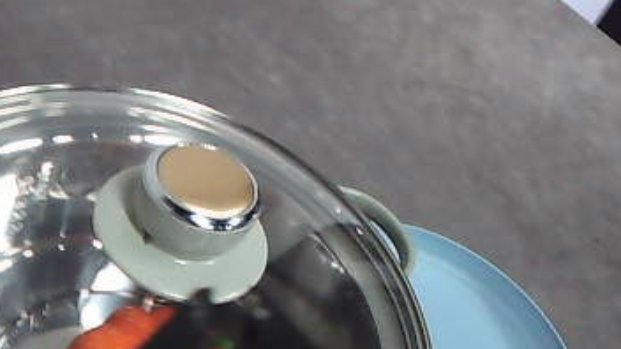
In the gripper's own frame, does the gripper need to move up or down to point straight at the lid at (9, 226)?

Down.

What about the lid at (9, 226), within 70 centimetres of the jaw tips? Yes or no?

Yes.

